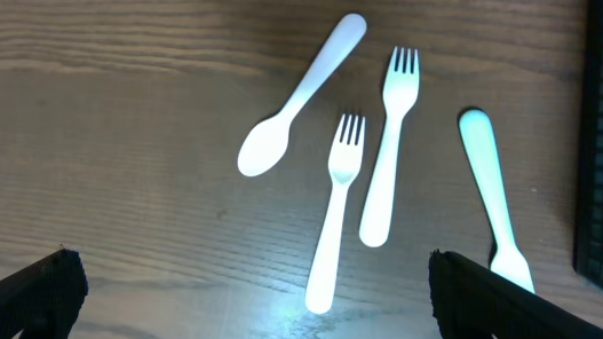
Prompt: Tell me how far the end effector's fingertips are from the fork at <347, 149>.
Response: about 222 mm

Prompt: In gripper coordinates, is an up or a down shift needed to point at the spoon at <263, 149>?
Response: down

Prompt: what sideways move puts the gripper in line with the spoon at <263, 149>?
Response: right 10 mm

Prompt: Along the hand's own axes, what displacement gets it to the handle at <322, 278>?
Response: right 57 mm / down 161 mm / forward 150 mm

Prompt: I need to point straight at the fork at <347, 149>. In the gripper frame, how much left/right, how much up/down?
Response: right 78 mm / down 67 mm

